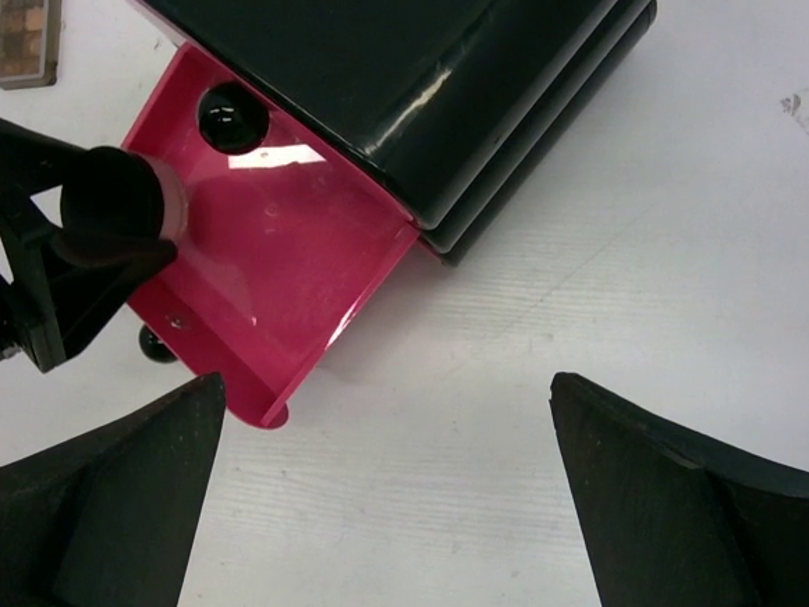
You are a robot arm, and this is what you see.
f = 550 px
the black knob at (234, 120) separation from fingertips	0.142m
